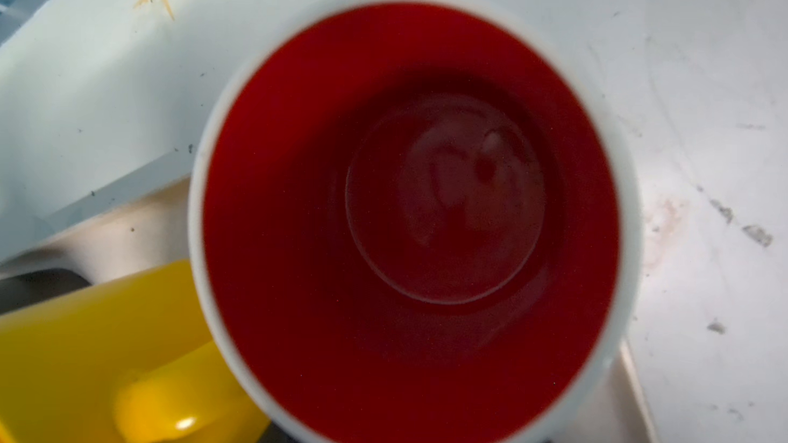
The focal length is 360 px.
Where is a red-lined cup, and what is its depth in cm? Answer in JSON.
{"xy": [417, 238], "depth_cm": 14.2}
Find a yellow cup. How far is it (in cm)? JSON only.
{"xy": [23, 404], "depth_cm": 7.8}
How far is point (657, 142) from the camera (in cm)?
12.6
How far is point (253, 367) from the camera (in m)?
0.078
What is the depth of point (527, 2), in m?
0.134
